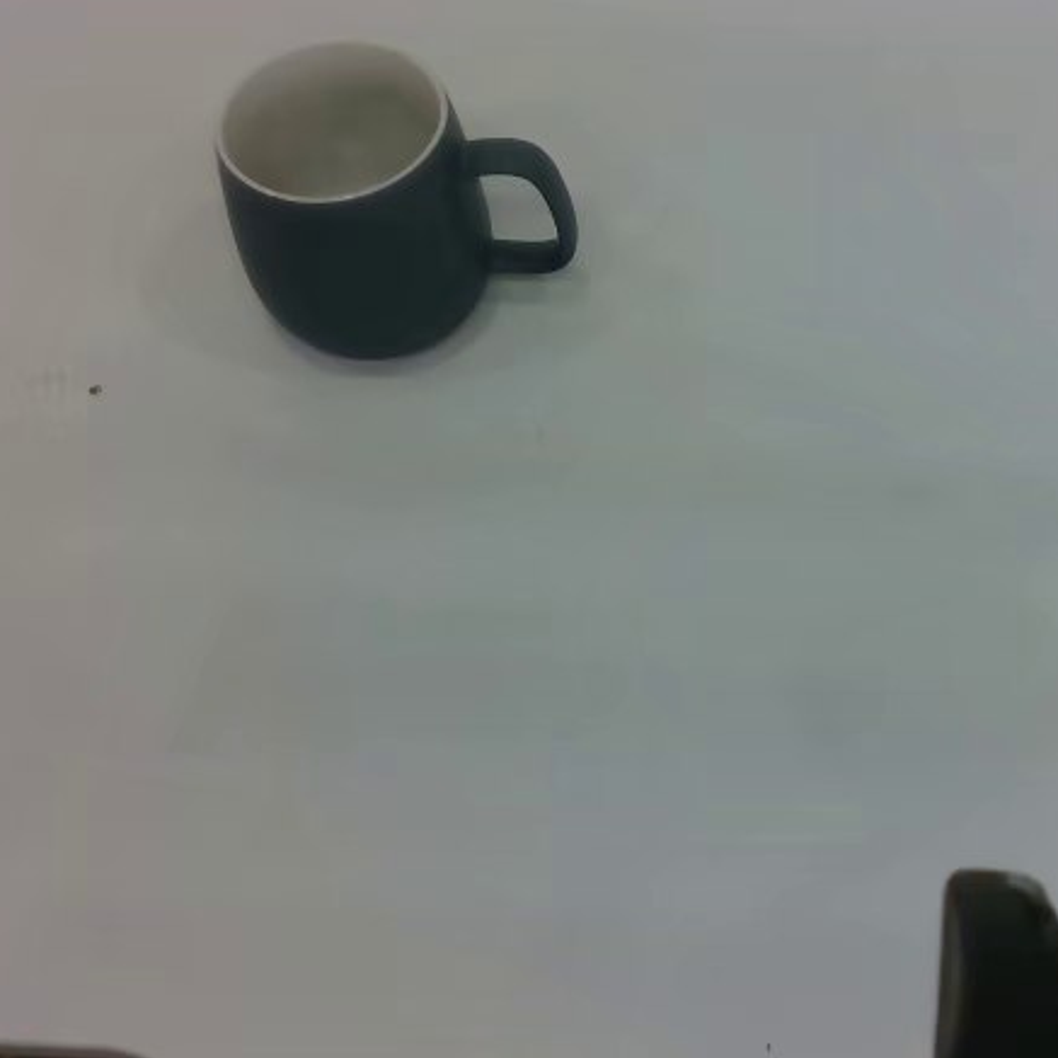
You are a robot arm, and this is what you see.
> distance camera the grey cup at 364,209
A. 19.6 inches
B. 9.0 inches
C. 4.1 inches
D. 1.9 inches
A.
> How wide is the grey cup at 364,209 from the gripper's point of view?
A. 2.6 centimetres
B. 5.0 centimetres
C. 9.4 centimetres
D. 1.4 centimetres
C.
